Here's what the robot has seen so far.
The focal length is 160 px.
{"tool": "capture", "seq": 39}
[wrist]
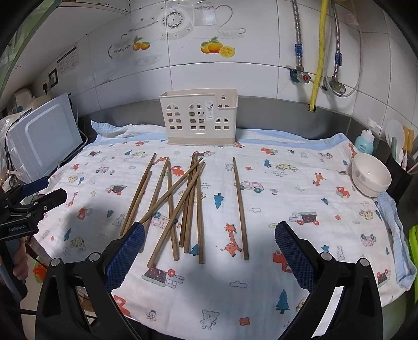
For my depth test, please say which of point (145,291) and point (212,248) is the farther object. Point (212,248)
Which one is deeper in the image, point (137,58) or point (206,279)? Point (137,58)
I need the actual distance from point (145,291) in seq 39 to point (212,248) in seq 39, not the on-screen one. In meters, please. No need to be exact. 0.11m
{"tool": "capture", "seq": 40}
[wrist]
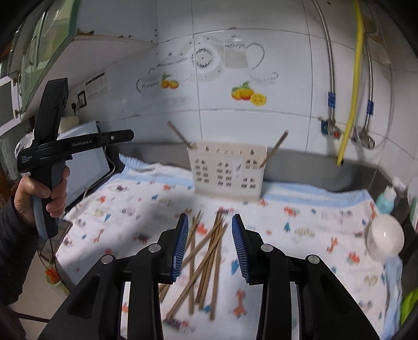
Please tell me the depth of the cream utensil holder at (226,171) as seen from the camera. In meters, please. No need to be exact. 0.39m
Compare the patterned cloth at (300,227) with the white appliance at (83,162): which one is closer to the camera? The patterned cloth
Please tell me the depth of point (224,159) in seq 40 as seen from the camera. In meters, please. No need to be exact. 0.37m
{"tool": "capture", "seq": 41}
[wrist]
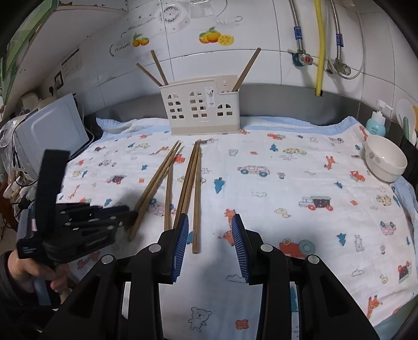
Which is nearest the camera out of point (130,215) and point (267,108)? Point (130,215)
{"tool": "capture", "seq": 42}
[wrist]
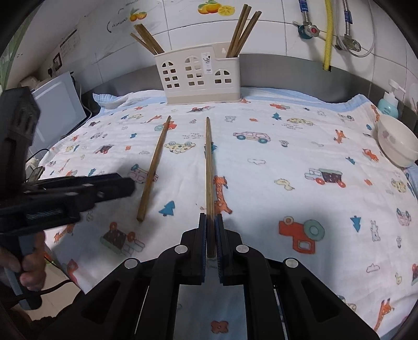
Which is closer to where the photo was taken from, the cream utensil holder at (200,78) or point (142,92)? The cream utensil holder at (200,78)
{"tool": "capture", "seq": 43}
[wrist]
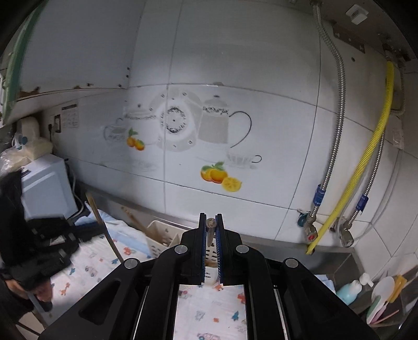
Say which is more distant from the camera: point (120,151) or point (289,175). Point (120,151)
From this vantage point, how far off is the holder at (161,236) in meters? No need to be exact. 0.41m
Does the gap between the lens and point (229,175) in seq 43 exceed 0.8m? No
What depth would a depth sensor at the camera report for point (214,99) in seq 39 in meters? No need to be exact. 0.34m
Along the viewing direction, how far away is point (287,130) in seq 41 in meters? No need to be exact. 0.38m
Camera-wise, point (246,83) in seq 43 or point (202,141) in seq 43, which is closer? Point (246,83) in seq 43
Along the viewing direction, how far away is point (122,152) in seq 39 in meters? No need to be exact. 0.43m
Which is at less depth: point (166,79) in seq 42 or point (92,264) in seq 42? Point (92,264) in seq 42
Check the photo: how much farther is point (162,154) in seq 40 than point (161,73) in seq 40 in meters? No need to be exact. 0.13m
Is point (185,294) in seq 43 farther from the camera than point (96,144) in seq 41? No
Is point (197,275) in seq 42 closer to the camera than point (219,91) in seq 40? Yes
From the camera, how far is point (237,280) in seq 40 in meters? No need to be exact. 0.24m
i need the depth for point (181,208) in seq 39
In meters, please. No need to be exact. 0.27m
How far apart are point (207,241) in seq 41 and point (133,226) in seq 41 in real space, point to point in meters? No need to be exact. 0.11m
